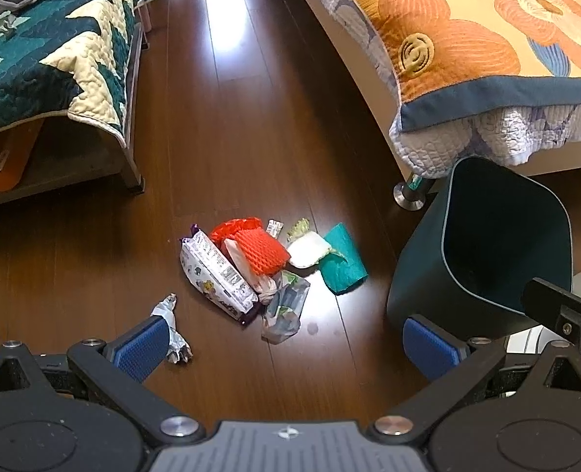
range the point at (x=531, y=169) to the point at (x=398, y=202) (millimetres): 290
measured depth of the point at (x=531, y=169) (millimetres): 581
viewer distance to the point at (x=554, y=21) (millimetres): 500
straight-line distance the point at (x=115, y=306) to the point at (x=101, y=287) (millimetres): 50
